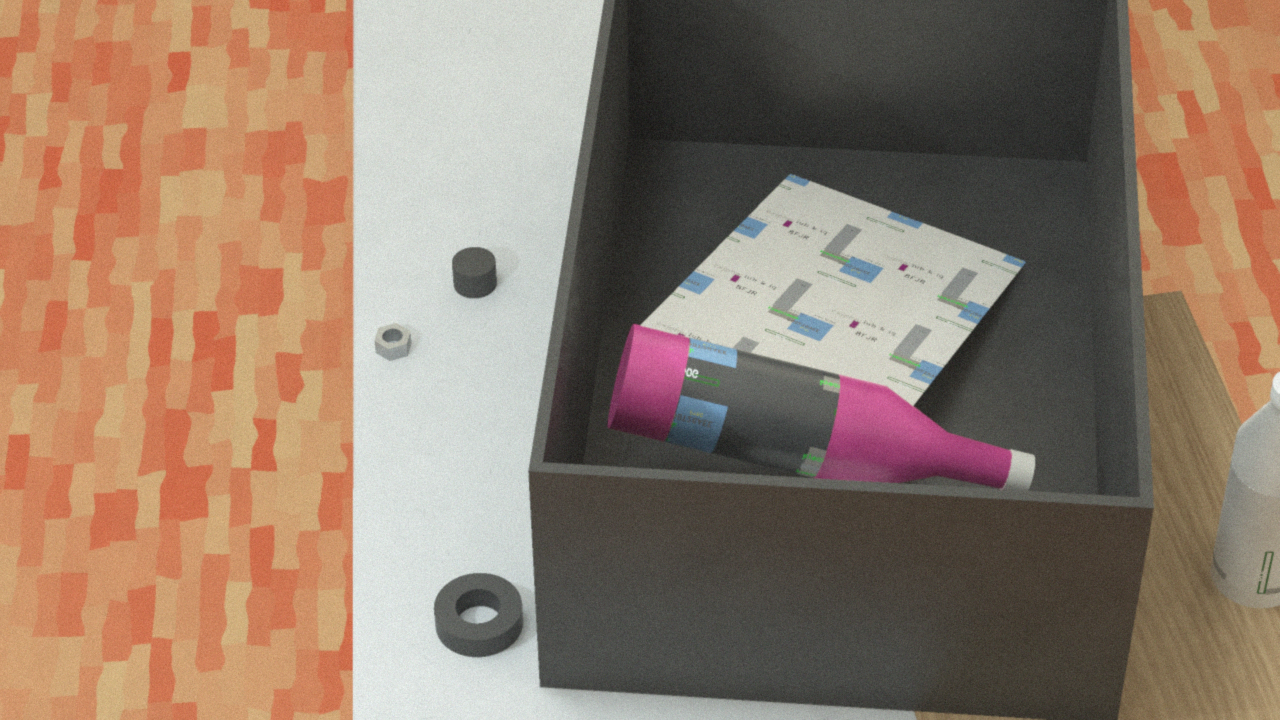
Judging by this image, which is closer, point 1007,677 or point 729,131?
point 1007,677

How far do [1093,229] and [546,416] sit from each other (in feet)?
1.981

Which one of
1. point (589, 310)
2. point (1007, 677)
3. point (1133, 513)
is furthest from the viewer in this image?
point (589, 310)

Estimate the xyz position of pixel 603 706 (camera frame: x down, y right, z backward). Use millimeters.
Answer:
(241, -25, -1999)

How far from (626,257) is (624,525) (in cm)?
47.7

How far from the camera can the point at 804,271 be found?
7.392 feet

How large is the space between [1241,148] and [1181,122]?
0.085 m

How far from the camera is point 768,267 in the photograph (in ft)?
7.383

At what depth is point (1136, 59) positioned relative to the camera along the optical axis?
373.4 cm

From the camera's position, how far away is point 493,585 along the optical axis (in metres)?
2.054

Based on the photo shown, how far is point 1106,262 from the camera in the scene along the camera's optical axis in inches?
85.25

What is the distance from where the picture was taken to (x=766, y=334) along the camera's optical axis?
2172mm

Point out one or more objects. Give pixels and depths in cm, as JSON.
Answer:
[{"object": "cap", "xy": [474, 272], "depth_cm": 228.0}, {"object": "nut", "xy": [390, 336], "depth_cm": 225.6}]

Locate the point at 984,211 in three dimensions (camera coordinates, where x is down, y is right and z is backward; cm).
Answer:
(-12.2, 28.2, -235.7)

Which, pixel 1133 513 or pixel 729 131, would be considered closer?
pixel 1133 513

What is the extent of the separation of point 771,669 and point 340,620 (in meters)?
1.170

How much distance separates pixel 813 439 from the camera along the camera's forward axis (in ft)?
6.596

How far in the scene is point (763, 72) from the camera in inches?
93.09
